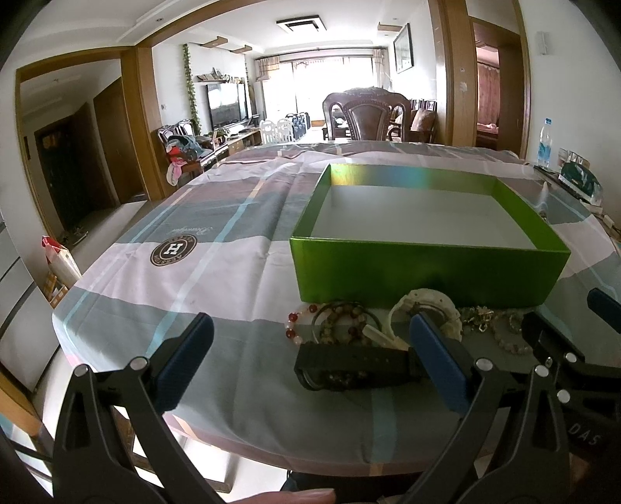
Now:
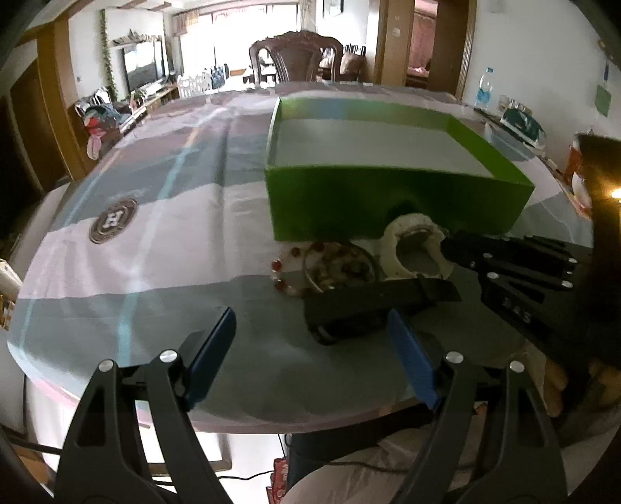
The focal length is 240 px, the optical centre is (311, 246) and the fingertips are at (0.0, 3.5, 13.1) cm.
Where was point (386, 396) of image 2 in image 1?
[350, 453]
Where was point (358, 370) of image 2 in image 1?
[330, 420]
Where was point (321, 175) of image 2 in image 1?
[343, 247]
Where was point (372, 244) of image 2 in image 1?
[386, 312]
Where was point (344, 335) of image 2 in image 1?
[327, 386]
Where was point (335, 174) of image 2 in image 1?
[357, 247]
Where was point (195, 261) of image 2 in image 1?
[229, 300]
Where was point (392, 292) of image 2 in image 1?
[373, 356]
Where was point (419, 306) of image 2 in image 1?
[403, 377]
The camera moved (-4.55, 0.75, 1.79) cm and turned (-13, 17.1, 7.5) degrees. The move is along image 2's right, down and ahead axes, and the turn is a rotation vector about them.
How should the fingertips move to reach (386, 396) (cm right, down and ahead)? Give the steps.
Same point in image 1: (350, 453)
Lens distortion: large, but it mostly cancels out here
Without the rotation = (350, 453) rotated by (13, -17.1, -7.5) degrees = (297, 369)
Disparity in x = 297 - 386 = -89 px
Pixels from centre = 297 - 311 = -14 px
Depth = (focal length * move right - pixels from centre * move ahead) / disparity = (240 * (-4.55) - (-14) * 1.79) / (-89) = (-1092 - (-25.06)) / (-89) = -1066.94 / (-89) = 12.0 cm
Right of the camera: about 4.6 cm
Down from the camera: about 9.2 cm
Offset = (right, down, depth) - fingertips = (4.6, 9.2, 12.0) - (0.0, 3.5, 13.1) = (4.6, 5.7, -1.1) cm
Is that point where the fingertips would close? no
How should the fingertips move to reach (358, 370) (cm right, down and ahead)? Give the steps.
Same point in image 1: (330, 420)
Lens distortion: large, but it mostly cancels out here
Without the rotation = (330, 420) rotated by (13, -17.1, -7.5) degrees = (276, 350)
Disparity in x = 276 - 358 = -82 px
Pixels from centre = 276 - 311 = -35 px
Depth = (focal length * move right - pixels from centre * move ahead) / disparity = (240 * (-4.55) - (-35) * 1.79) / (-82) = (-1092 - (-62.65)) / (-82) = -1029.35 / (-82) = 12.6 cm
Right of the camera: about 2.8 cm
Down from the camera: about 7.3 cm
Offset = (right, down, depth) - fingertips = (2.8, 7.3, 12.6) - (0.0, 3.5, 13.1) = (2.8, 3.8, -0.5) cm
Is that point where the fingertips would close? no
